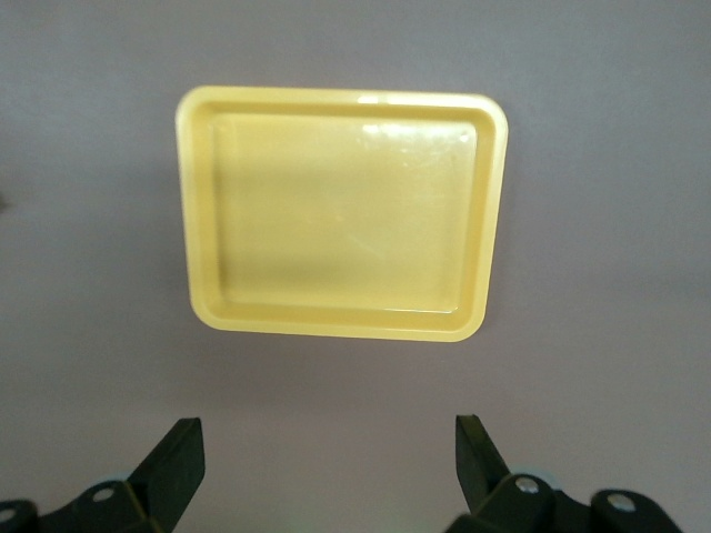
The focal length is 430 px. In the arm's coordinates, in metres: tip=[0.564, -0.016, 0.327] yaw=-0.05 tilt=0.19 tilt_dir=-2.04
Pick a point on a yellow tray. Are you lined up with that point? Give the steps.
Yellow tray: pixel (341, 208)
Where the gripper would land: (368, 236)
Offset right in the image ≈ -0.030 m
Offset up in the image ≈ 0.033 m
Image right, in the arm's axes = (cos(yaw), sin(yaw)) = (cos(-0.05), sin(-0.05)) = (0.999, -0.050)
Image up, in the arm's axes = (-sin(yaw), cos(yaw)) = (0.050, 0.999)
Move = offset right × image right + offset up × image up = -0.030 × (0.999, -0.050) + 0.033 × (0.050, 0.999) = (-0.028, 0.034) m
Goal = tip + move = (0.564, -0.016) + (-0.028, 0.034) = (0.536, 0.018) m
Length of the move = √((-0.028)² + 0.034²) = 0.044 m
Lined up (within 0.02 m)? 0.044 ≥ 0.02, so no
